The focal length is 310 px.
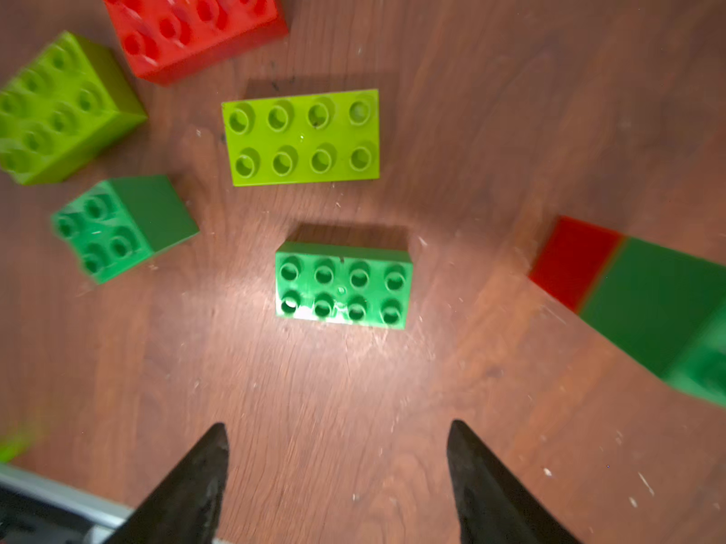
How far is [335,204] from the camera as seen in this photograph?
0.151 metres

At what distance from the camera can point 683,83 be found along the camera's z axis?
0.138 meters

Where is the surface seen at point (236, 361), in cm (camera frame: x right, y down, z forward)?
(-7.6, 4.9, 17.7)

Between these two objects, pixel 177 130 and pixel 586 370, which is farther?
pixel 586 370

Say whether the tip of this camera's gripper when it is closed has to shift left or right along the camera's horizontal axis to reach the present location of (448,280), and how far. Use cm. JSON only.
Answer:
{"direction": "right", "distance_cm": 5.1}

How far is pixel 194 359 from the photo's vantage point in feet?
0.579

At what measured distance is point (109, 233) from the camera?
0.117 metres

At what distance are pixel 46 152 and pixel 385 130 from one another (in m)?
0.149

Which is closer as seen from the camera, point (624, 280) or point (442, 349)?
point (624, 280)

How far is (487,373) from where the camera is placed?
0.181 metres

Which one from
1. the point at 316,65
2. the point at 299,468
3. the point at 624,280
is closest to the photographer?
the point at 624,280

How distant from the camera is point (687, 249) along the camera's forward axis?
0.160 m

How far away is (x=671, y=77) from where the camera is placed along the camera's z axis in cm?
13.7

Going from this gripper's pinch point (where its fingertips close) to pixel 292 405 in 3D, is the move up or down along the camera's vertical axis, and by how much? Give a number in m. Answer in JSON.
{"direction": "down", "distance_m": 0.027}

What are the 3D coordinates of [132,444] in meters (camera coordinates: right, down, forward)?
(-0.157, 0.109, 0.197)

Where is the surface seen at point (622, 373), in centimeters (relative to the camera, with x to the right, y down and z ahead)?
(14.3, 5.3, 18.2)

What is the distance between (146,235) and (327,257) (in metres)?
0.077

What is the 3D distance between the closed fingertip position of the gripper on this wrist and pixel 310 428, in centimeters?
10.9

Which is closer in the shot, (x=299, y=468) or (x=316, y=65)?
(x=316, y=65)

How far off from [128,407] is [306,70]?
21.5cm

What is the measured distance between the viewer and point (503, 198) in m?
0.151

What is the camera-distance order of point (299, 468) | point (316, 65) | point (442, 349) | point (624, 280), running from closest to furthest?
1. point (624, 280)
2. point (316, 65)
3. point (442, 349)
4. point (299, 468)

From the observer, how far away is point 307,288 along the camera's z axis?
0.144m

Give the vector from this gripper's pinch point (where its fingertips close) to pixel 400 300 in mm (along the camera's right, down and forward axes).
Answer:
(24, -37, 51)

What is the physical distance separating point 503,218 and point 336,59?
104 mm

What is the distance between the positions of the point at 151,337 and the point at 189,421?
0.059 meters
